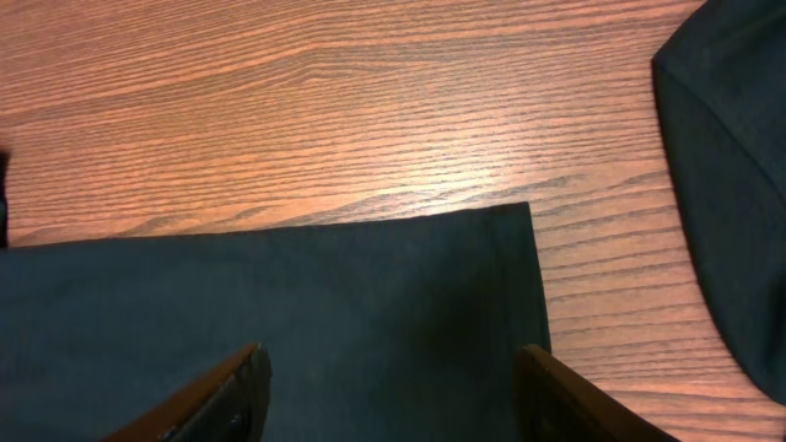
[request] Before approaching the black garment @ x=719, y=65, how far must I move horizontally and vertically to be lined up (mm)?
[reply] Shift it 174 millimeters right and 58 millimeters up.
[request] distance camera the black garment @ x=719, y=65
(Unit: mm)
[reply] About 209 millimeters from the camera.
